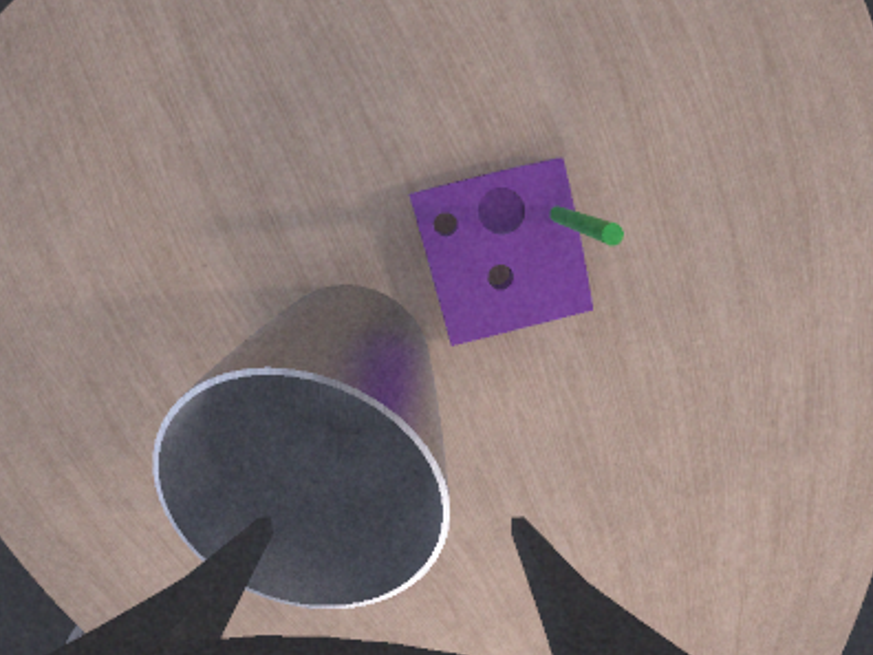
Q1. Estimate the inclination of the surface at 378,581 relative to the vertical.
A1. About 1°.

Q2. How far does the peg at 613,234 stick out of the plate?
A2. About 7.0 centimetres.

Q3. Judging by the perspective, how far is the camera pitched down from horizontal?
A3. About 72°.

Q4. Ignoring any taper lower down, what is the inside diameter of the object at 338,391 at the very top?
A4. About 9.1 centimetres.

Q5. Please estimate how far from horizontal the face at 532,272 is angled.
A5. About 0°.

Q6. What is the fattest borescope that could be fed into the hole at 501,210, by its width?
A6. About 2.1 centimetres.

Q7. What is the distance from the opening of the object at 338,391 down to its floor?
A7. About 11.4 centimetres.

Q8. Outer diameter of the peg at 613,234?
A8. About 0.7 centimetres.

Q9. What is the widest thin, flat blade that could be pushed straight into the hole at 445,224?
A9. About 1.1 centimetres.

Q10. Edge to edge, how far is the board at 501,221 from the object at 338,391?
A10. About 1.1 centimetres.

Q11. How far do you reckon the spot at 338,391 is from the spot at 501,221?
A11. About 11.9 centimetres.

